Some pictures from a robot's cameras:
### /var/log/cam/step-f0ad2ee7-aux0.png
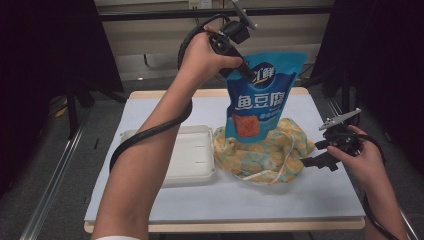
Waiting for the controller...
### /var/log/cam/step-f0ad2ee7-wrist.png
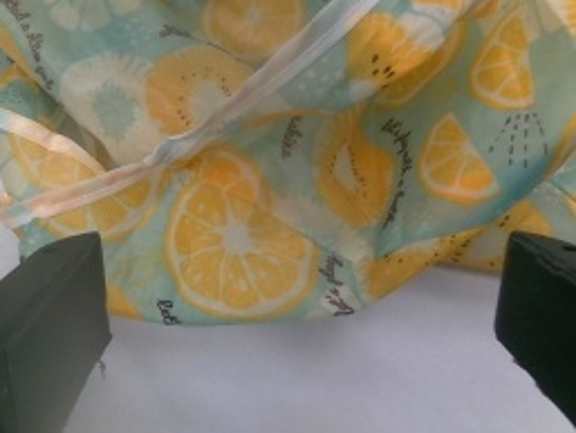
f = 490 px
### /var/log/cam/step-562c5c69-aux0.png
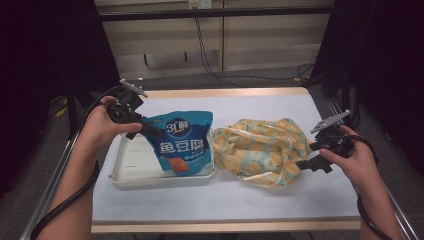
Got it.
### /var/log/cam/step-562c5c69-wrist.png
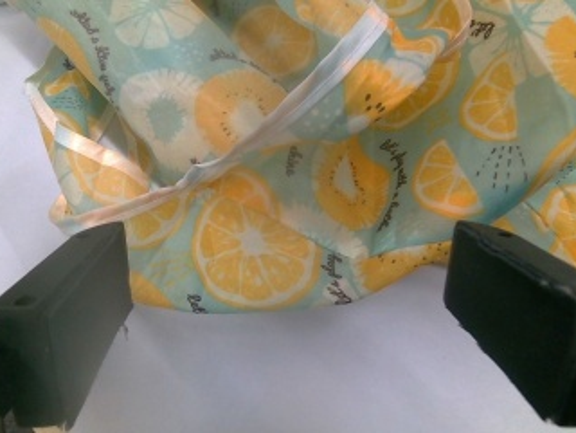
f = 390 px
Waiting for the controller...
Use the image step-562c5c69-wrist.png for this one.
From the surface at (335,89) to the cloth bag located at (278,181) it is 4.4 cm.
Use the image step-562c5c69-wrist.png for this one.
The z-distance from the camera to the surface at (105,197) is 15.2 cm.
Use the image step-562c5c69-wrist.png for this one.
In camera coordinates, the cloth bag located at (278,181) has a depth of 15.5 cm.
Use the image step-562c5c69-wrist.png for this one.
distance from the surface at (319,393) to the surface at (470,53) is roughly 16.8 cm
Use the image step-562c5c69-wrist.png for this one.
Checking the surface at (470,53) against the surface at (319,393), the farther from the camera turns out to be the surface at (319,393).
